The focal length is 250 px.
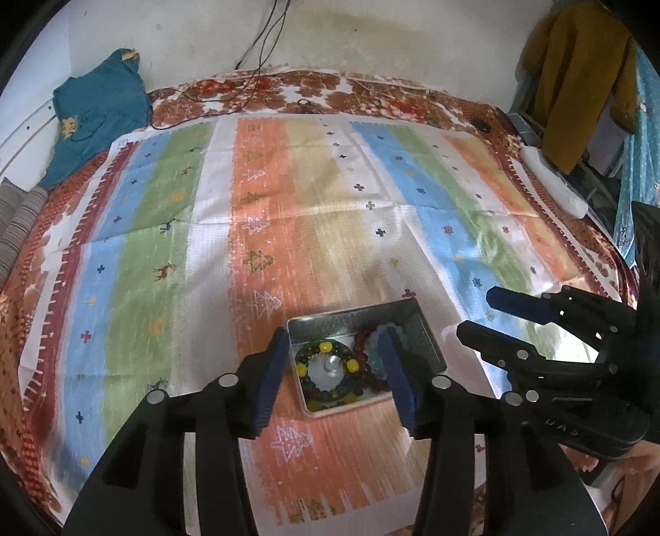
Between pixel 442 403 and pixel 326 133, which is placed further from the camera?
pixel 326 133

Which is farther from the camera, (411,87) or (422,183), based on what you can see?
(411,87)

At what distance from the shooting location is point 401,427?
0.227 m

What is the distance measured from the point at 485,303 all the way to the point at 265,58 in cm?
104.2

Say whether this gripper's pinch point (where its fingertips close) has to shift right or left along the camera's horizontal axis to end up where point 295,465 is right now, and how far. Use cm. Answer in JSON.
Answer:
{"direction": "left", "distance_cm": 3.7}

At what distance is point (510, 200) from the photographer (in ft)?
1.897

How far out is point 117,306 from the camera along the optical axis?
0.249m

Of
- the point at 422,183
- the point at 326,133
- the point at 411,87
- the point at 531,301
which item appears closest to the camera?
the point at 531,301

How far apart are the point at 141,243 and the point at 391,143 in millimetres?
614

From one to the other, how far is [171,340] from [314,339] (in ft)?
0.557

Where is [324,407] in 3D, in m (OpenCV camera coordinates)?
(-0.010, 0.141, 0.236)

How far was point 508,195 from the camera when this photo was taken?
1.953ft

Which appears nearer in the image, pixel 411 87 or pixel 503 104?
pixel 411 87

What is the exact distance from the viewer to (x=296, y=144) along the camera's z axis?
0.517m

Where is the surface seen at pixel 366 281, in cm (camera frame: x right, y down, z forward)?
(4.4, 1.3, 34.5)

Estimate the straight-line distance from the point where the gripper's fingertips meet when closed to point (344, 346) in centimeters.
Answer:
15.4

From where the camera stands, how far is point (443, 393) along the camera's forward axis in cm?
7.2

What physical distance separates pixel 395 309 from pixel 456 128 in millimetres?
889

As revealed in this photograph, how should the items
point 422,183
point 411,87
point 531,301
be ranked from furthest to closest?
point 411,87
point 422,183
point 531,301

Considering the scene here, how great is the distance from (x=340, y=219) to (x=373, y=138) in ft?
1.145

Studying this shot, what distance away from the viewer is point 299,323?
235mm

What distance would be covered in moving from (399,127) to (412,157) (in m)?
0.205

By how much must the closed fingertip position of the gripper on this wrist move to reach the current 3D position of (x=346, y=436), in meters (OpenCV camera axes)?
(0.013, 0.133, 0.089)

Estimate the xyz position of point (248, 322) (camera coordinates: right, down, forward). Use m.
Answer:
(-0.099, 0.058, 0.278)

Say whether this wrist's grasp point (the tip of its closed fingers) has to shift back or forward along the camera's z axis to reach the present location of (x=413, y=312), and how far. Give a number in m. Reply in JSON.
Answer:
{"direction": "forward", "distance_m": 0.133}

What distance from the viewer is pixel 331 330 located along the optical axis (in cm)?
26.7

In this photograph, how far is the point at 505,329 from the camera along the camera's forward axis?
33.0 cm
